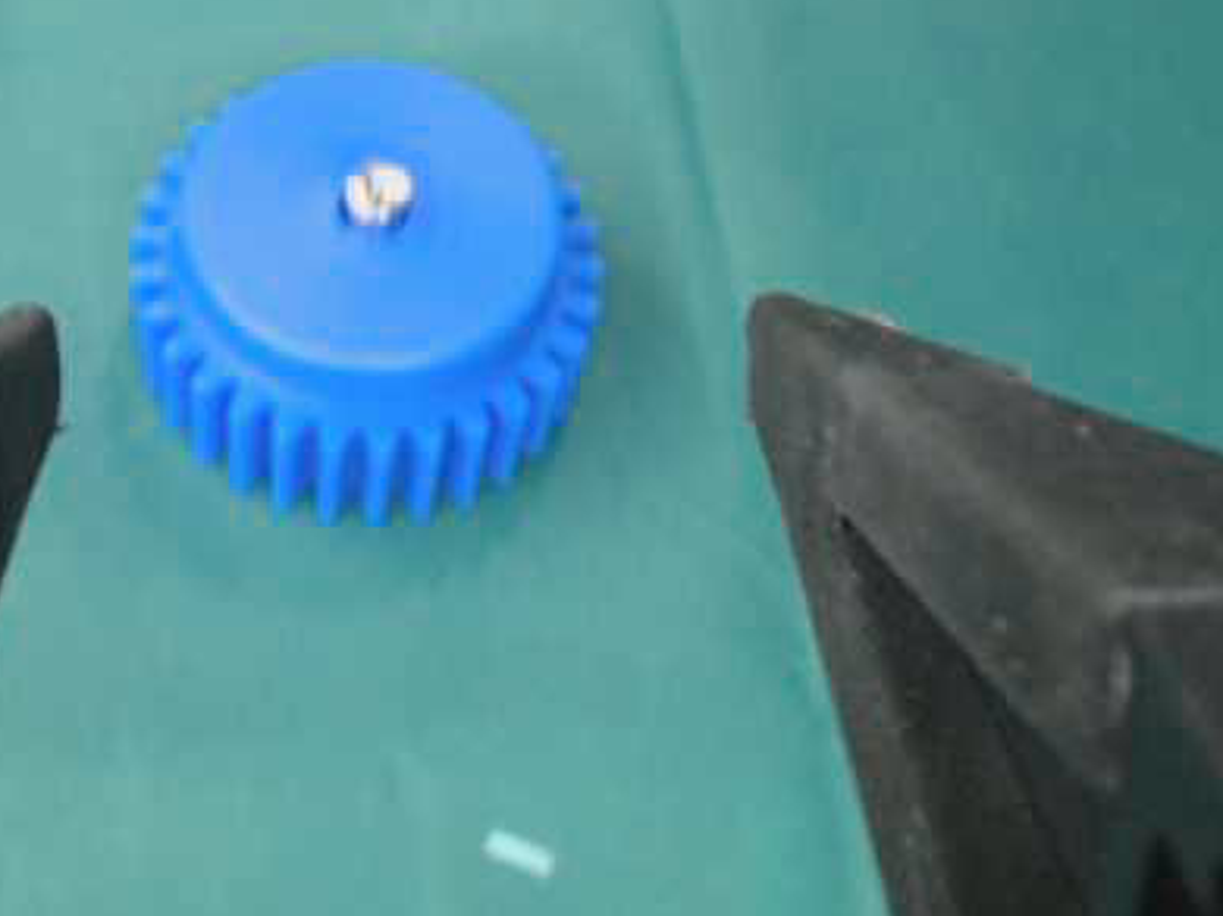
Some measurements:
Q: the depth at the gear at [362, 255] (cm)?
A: 36.7
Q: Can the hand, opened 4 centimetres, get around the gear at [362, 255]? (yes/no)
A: No
